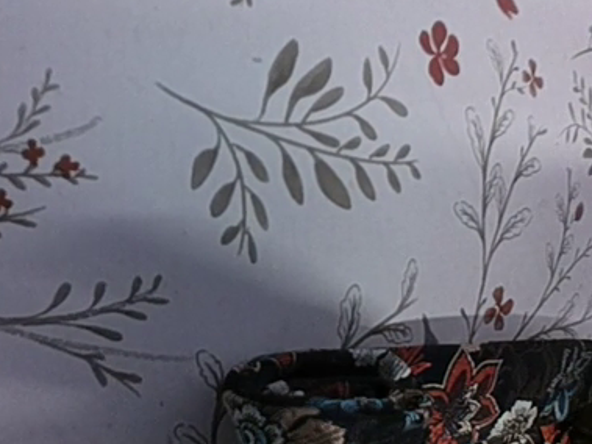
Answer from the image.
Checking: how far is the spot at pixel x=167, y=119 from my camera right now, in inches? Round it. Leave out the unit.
4
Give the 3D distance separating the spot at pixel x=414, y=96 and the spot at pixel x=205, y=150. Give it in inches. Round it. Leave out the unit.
2
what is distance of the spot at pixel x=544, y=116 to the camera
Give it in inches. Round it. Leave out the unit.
6
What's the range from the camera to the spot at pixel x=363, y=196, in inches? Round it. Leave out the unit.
5
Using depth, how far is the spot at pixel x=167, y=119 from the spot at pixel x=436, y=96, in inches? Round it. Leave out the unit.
3
